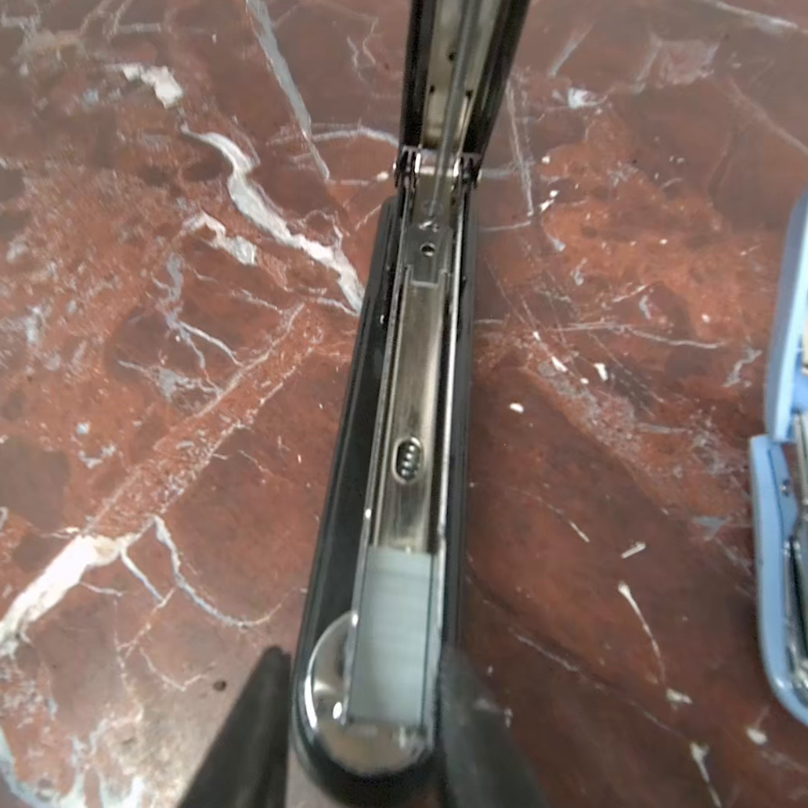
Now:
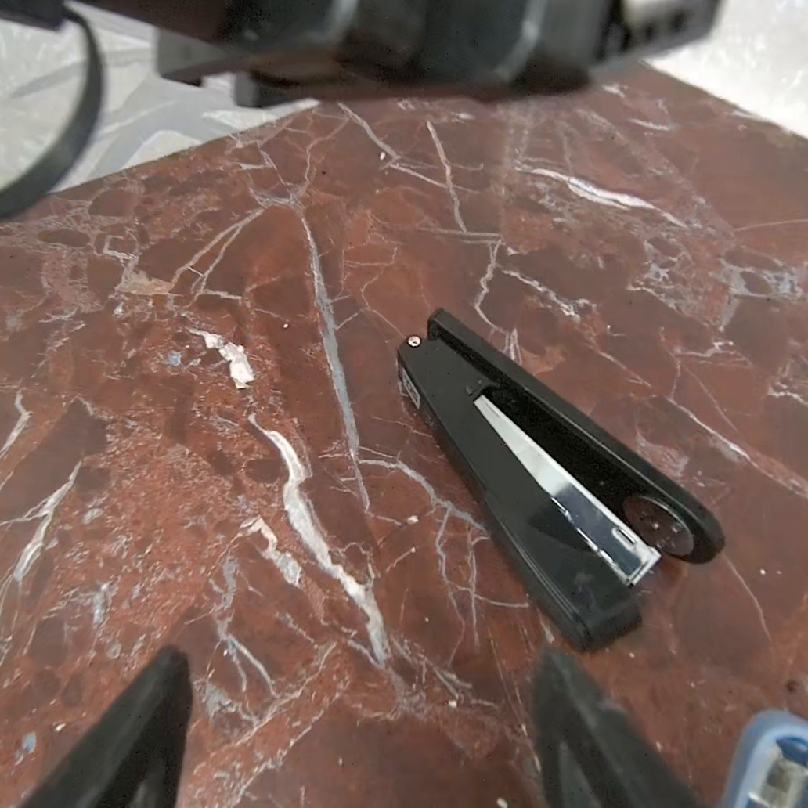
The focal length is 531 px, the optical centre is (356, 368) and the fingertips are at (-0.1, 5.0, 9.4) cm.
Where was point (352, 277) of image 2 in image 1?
out of view
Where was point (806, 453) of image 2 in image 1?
out of view
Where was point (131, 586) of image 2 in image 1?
[65, 304]
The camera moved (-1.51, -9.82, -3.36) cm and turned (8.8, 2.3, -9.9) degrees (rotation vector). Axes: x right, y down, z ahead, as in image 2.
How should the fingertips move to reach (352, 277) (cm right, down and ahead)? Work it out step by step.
Same point in image 1: out of view, so can't triangulate
Depth by eye ≈ 33.6 cm
Right of the camera ≈ -0.2 cm
Down from the camera ≈ -5.4 cm
From the fingertips = (right, down, depth) − fingertips = (-0.2, -5.4, 33.6) − (-0.1, 5.0, 9.4) = (-0.1, -10.4, 24.2) cm
Between the fingers? no
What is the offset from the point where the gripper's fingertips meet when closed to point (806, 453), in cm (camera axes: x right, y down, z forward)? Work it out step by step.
Same point in image 1: out of view, so can't triangulate
Depth by eye ≈ 25.3 cm
Right of the camera ≈ 21.6 cm
Down from the camera ≈ 3.8 cm
From the fingertips = (right, down, depth) − fingertips = (21.6, 3.8, 25.3) − (-0.1, 5.0, 9.4) = (21.7, -1.2, 15.9) cm
Between the fingers? no
